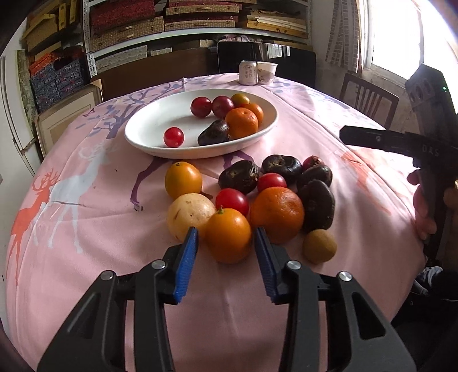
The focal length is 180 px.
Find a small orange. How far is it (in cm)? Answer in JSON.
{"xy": [228, 230], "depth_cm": 11.3}
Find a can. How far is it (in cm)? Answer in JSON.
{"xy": [247, 67], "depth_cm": 49.0}
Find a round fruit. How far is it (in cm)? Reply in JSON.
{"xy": [277, 209], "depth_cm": 12.1}
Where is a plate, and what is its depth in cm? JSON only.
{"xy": [145, 128], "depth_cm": 27.6}
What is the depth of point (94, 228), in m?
0.147
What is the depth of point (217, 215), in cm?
11.9
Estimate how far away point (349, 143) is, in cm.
13.4
